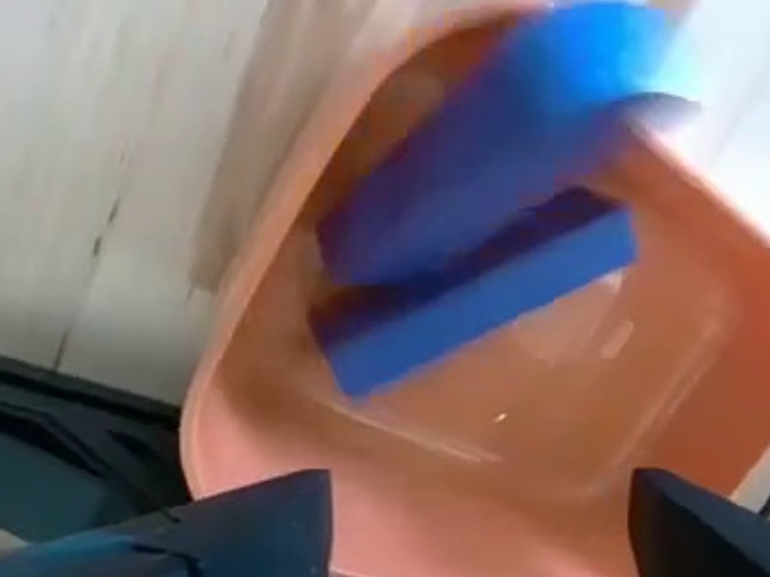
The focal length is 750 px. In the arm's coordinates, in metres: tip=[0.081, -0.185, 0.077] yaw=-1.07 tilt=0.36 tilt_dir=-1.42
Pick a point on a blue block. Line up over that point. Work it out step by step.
Blue block: at (410, 322)
Where the gripper would land: (363, 337)
Error right in the picture ~ 0.011 m
Error up in the picture ~ 0.003 m
Picture right, in the arm's axes = (cos(yaw), sin(yaw)) = (cos(-1.07), sin(-1.07)) = (0.480, -0.877)
Picture up, in the arm's axes = (-sin(yaw), cos(yaw)) = (0.877, 0.480)
Move = error right * picture right + error up * picture up = 0.011 * (0.480, -0.877) + 0.003 * (0.877, 0.480) = (0.008, -0.008) m
Goal = tip + move = (0.081, -0.185) + (0.008, -0.008) = (0.089, -0.193) m
Length of the move = sqrt(0.008**2 + (-0.008)**2) = 0.011 m
Lined up before the move (within 0.02 m)? 0.011 < 0.02, so yes
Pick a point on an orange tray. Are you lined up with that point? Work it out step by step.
Orange tray: at (715, 348)
Where the gripper would land: (363, 337)
Error right in the picture ~ 0.103 m
Error up in the picture ~ -0.021 m
Picture right, in the arm's axes = (cos(yaw), sin(yaw)) = (cos(-1.07), sin(-1.07)) = (0.480, -0.877)
Picture up, in the arm's axes = (-sin(yaw), cos(yaw)) = (0.877, 0.480)
Move = error right * picture right + error up * picture up = 0.103 * (0.480, -0.877) + (-0.021) * (0.877, 0.480) = (0.031, -0.100) m
Goal = tip + move = (0.081, -0.185) + (0.031, -0.100) = (0.112, -0.285) m
Length of the move = sqrt(0.031**2 + (-0.100)**2) = 0.105 m
Lined up (within 0.02 m)? 0.105 >= 0.02, so no
